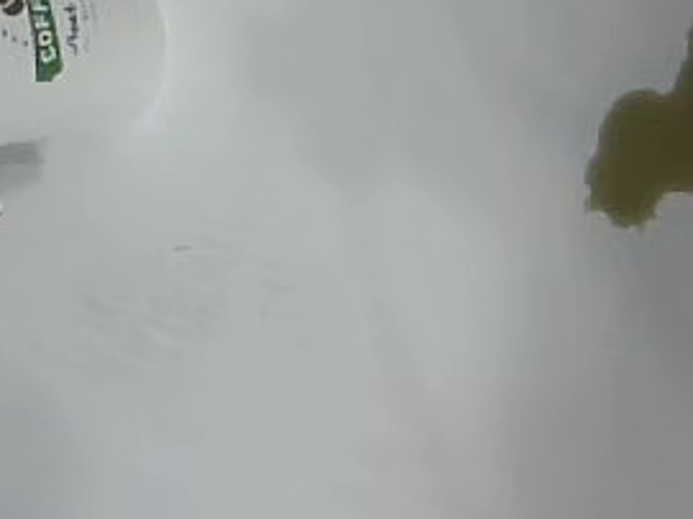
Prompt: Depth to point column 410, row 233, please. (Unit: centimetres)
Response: Around 38.1 centimetres.

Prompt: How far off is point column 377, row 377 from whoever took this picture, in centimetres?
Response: Somewhere near 39.2 centimetres.

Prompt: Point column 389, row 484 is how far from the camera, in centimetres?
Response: It's about 39.2 centimetres away.

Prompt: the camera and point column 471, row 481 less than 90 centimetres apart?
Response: yes

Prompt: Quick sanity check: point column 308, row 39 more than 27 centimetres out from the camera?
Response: yes

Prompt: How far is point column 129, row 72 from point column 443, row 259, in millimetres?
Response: 124 millimetres or so.

